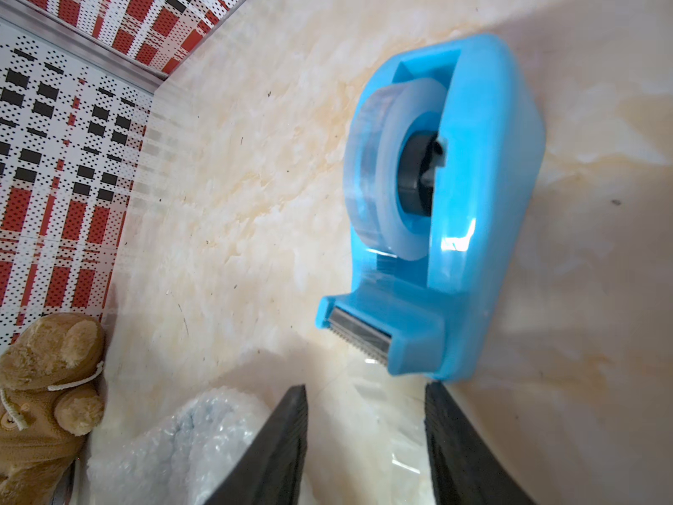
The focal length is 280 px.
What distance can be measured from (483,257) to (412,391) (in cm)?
6.5

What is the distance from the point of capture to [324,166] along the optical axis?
0.591 ft

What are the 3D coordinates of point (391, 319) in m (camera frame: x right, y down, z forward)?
(0.017, 0.018, 0.082)

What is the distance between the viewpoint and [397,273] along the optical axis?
99 millimetres

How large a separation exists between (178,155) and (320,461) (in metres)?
0.405

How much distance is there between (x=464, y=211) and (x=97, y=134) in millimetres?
753

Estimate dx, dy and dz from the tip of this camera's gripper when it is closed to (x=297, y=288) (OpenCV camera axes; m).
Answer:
(-0.032, -0.029, 0.083)

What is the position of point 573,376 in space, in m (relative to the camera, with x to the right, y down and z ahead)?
(0.072, 0.035, 0.080)

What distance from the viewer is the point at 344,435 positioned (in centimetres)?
13.6

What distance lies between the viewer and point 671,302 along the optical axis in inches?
2.67

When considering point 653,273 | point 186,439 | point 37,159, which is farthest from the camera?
point 37,159

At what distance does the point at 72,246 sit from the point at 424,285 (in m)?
0.724

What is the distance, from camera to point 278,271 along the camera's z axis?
7.71 inches

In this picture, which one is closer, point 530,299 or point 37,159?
point 530,299

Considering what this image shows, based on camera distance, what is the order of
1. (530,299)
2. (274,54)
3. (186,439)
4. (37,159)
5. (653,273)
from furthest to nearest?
(37,159), (274,54), (186,439), (530,299), (653,273)

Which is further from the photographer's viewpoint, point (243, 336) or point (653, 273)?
point (243, 336)

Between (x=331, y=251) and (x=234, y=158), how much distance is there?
171 mm

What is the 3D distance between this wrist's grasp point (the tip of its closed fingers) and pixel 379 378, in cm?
3.4

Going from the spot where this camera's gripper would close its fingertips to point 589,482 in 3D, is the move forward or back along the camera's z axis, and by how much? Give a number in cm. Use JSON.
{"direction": "back", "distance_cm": 2.1}

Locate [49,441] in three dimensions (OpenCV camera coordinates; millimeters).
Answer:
(-404, 249, 440)

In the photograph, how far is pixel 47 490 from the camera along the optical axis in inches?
16.99

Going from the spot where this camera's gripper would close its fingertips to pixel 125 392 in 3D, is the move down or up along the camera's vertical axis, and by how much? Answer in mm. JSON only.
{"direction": "down", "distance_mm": 118}

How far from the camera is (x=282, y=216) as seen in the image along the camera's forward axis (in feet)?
0.667

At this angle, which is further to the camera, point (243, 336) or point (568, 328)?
point (243, 336)

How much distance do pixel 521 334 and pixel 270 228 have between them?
0.170m

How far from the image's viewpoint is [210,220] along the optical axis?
0.294 m

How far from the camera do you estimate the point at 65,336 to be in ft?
1.493
